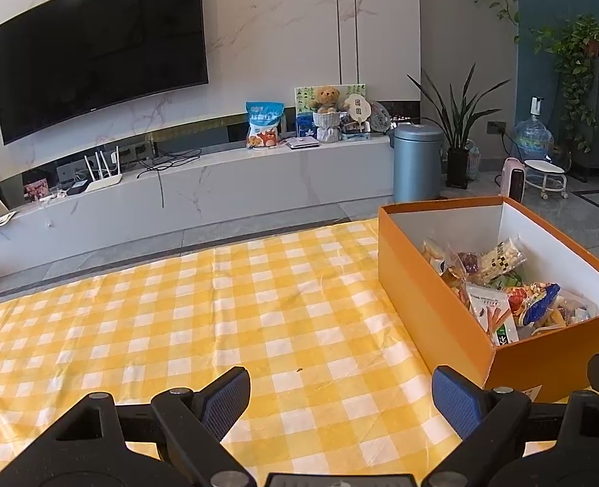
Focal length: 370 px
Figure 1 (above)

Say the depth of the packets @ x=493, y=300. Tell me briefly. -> Somewhere near 0.35 meters.
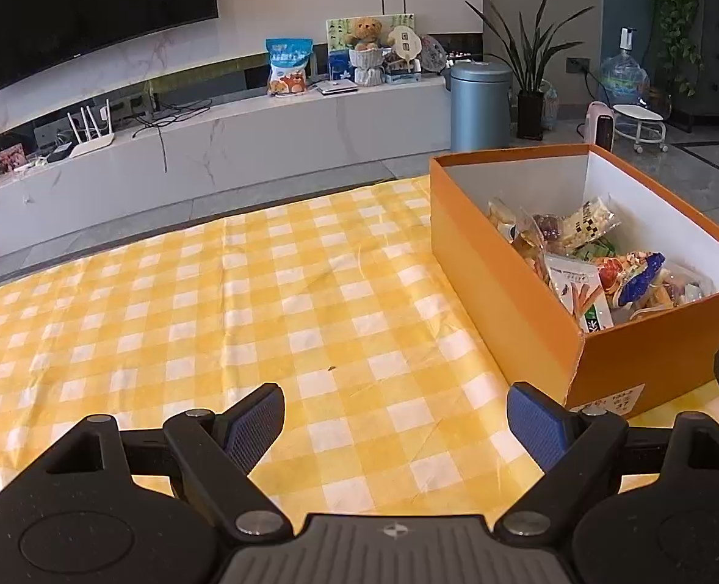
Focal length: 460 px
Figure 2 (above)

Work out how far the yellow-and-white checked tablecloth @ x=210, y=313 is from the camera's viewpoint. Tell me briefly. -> 0.47 meters.
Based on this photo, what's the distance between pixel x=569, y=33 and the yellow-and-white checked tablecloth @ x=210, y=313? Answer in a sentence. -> I'd say 2.34 meters.
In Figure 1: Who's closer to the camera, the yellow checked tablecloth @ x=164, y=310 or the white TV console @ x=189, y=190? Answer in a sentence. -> The yellow checked tablecloth is closest.
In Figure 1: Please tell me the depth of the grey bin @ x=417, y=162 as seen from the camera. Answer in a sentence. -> The depth is 1.67 meters.
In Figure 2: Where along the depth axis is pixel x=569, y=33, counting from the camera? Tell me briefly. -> Roughly 1.90 meters.
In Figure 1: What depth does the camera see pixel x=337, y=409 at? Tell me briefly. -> Somewhere near 0.34 meters.
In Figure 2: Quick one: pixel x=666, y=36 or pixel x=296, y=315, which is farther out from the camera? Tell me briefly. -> Pixel x=666, y=36, I'd say.
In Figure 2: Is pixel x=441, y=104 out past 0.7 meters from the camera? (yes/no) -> Yes.
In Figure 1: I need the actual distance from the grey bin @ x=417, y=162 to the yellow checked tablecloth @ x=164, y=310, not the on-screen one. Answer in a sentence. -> It comes to 1.46 meters.
